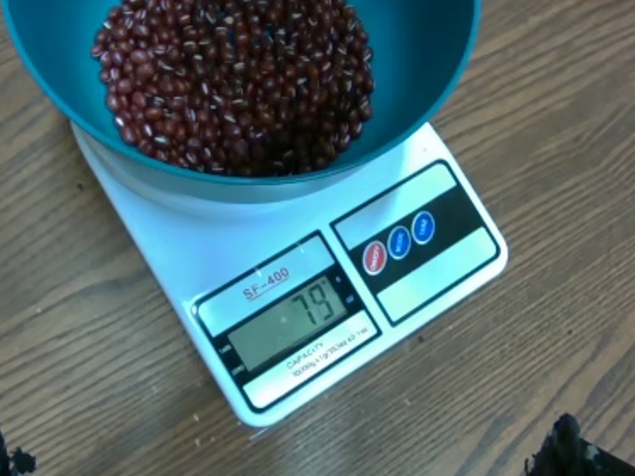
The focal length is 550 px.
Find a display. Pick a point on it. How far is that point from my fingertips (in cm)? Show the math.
Where the fingertips would meet: at (277, 459), depth ≈ 9.5 cm
Display: at (308, 311), depth ≈ 24.7 cm
Forward = object depth - fingertip depth = 24.7 - 9.5 = 15.2 cm
Right of the fingertips ≈ 1.2 cm
Down from the fingertips ≈ -1.2 cm
Distance = √(forward² + right² + down²) = √(15.2² + 1.2² + (-1.2)²) = 15.3 cm
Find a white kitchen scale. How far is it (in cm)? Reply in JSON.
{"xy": [308, 277], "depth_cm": 25.0}
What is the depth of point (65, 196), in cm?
26.8
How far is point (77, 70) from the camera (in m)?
0.222
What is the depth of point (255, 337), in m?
0.242
